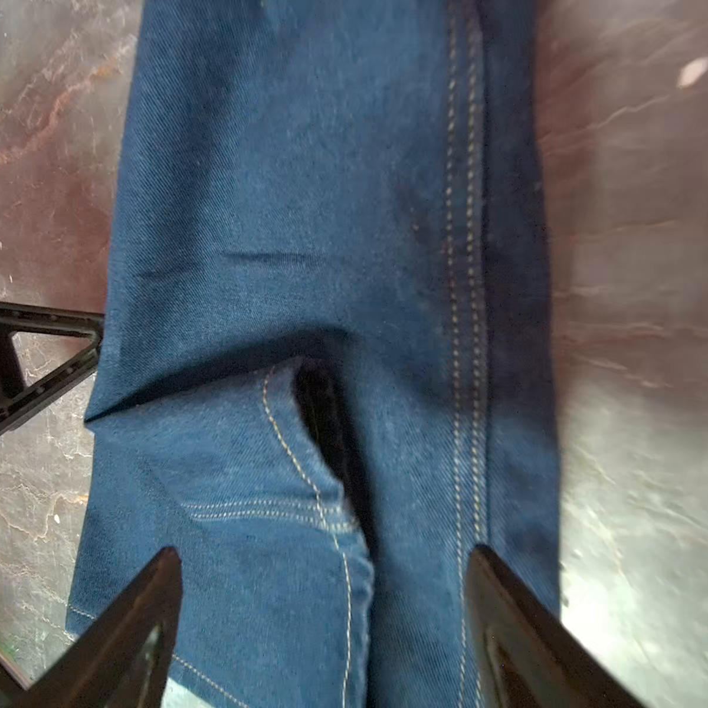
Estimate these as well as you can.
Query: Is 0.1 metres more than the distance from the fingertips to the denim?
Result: No
